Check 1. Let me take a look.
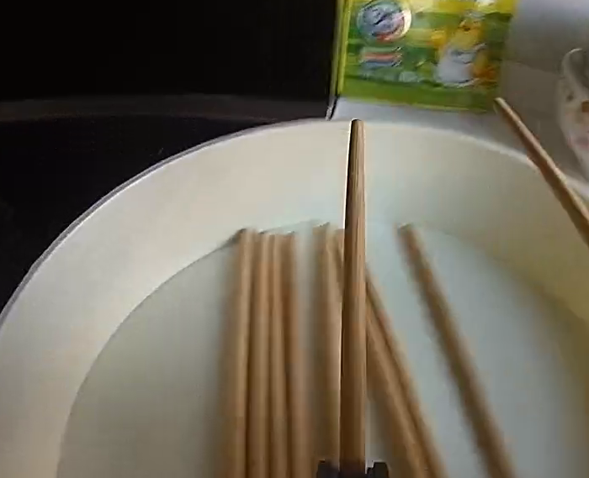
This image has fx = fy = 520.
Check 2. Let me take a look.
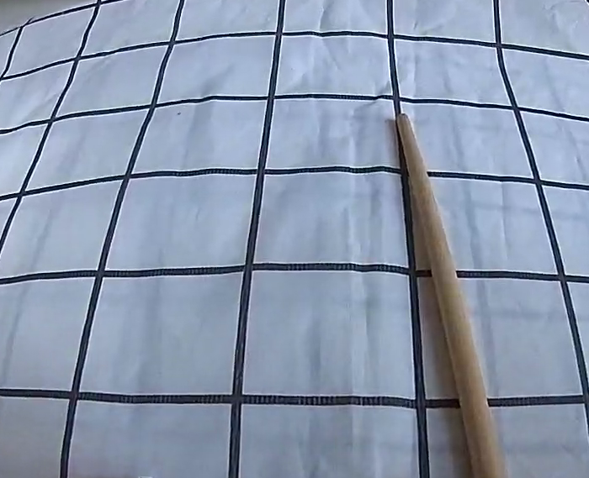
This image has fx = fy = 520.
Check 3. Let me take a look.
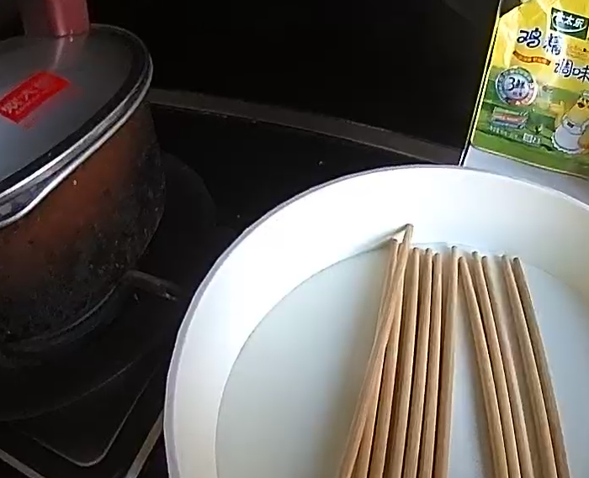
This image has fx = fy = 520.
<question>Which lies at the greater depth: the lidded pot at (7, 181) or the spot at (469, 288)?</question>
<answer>the spot at (469, 288)</answer>
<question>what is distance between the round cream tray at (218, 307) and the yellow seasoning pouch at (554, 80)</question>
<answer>approx. 35.0 cm</answer>
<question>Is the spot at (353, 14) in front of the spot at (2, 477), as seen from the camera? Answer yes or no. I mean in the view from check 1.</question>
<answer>no</answer>
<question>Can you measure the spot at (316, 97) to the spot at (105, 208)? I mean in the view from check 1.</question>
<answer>approx. 21.2 cm</answer>
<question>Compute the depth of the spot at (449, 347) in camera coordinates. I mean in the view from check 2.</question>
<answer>approx. 12.7 cm</answer>
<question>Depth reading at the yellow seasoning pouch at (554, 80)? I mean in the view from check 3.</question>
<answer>approx. 39.9 cm</answer>
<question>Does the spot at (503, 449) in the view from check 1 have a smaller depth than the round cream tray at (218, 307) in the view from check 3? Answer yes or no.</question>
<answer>yes</answer>
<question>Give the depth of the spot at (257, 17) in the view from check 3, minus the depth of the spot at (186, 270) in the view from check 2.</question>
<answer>27.3 cm</answer>
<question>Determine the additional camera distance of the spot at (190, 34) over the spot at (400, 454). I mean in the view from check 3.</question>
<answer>approx. 23.5 cm</answer>
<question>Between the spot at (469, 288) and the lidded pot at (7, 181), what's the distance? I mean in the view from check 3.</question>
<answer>approx. 25.3 cm</answer>
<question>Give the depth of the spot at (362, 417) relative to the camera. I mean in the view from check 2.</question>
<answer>approx. 11.9 cm</answer>
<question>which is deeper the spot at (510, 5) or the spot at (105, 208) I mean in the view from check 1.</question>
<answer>the spot at (510, 5)</answer>
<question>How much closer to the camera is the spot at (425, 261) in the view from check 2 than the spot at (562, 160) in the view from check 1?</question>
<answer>21.3 cm</answer>
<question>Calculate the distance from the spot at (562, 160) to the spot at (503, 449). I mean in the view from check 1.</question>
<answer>approx. 25.9 cm</answer>
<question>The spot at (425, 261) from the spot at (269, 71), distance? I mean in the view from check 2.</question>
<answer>approx. 10.4 cm</answer>
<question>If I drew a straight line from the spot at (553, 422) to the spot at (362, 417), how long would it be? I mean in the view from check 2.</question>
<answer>approx. 5.1 cm</answer>
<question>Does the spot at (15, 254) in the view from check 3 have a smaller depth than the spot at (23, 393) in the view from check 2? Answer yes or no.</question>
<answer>no</answer>
